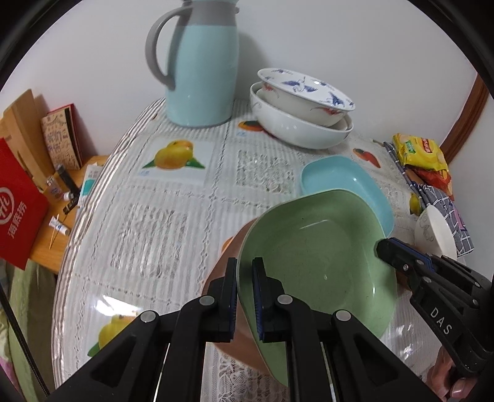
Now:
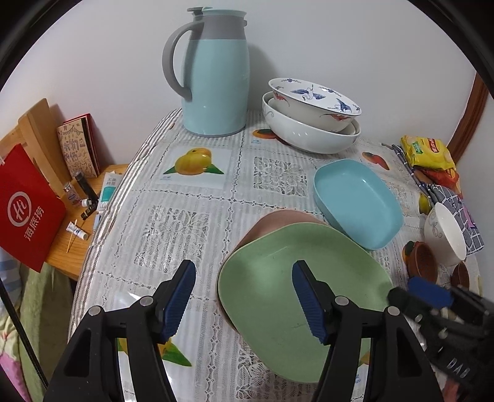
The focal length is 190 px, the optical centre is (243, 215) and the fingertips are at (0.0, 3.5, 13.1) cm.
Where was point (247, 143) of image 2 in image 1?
[232, 136]
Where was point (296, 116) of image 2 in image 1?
[285, 108]
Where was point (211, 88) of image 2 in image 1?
[195, 77]
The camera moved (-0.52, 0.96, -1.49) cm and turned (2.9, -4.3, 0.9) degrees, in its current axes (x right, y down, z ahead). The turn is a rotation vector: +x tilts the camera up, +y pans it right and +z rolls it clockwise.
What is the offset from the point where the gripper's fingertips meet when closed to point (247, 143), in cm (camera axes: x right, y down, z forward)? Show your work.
Match in image 1: (232, 136)
Lens distortion: small
Without the rotation = (232, 136) rotated by (-2.9, 4.3, -0.9) degrees = (245, 147)
Parallax in y = 147 − 143 = 4 px, too small to triangulate
Depth ≈ 31.1 cm
Right of the camera ≈ 0.6 cm
Down from the camera ≈ -12.3 cm
From the fingertips = (right, down, depth) − fingertips = (0.6, -12.3, 31.1) − (0.0, 3.5, 13.1) = (0.6, -15.8, 18.0) cm
Is that point where the fingertips would close? no
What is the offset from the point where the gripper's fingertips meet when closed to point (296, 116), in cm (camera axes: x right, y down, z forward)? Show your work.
Match in image 1: (285, 108)
Lens distortion: too large to triangulate
Depth ≈ 26.5 cm
Right of the camera ≈ 8.4 cm
Down from the camera ≈ -15.7 cm
From the fingertips = (right, down, depth) − fingertips = (8.4, -15.7, 26.5) − (0.0, 3.5, 13.1) = (8.4, -19.2, 13.4) cm
Is that point where the fingertips would close? no
